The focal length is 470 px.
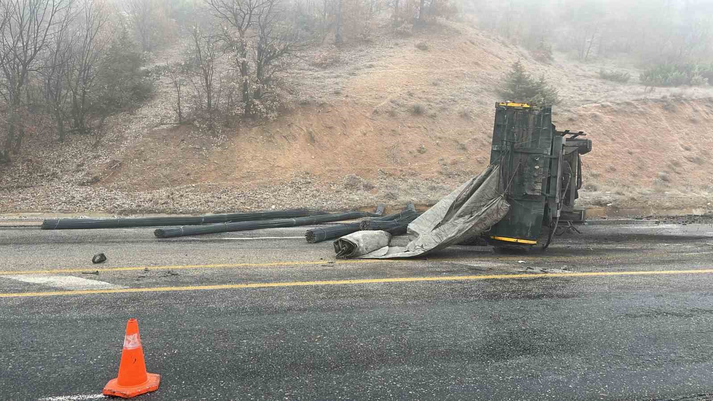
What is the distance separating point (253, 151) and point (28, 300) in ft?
46.1

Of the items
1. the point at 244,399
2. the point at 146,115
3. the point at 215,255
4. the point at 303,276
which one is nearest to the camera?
the point at 244,399

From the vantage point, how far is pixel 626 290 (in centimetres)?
577

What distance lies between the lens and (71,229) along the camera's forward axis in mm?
10289

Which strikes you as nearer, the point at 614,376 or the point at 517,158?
the point at 614,376

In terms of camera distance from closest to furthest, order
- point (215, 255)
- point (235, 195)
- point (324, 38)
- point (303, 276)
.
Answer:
point (303, 276), point (215, 255), point (235, 195), point (324, 38)

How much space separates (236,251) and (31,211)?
9238 mm

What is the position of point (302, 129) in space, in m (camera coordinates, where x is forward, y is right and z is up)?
(20.34, -2.37, 3.09)

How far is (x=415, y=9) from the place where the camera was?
3319 centimetres

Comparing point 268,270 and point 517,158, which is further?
point 517,158

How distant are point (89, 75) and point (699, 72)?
1483 inches

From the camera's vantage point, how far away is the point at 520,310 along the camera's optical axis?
4.97m

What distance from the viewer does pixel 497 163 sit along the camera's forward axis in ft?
26.8

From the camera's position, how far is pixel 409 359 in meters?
3.80

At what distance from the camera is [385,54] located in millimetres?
28562

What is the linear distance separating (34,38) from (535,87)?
73.8 ft

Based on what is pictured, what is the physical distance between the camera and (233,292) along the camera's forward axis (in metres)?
5.43

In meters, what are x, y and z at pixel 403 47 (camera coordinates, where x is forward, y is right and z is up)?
(29.50, 3.01, 9.74)

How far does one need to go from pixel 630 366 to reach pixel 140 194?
15.2 metres

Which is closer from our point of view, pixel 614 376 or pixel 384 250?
pixel 614 376

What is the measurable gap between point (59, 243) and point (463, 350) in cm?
781

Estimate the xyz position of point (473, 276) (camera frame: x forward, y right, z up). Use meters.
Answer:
(6.34, 1.59, -1.03)

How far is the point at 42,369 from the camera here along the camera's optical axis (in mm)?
3545
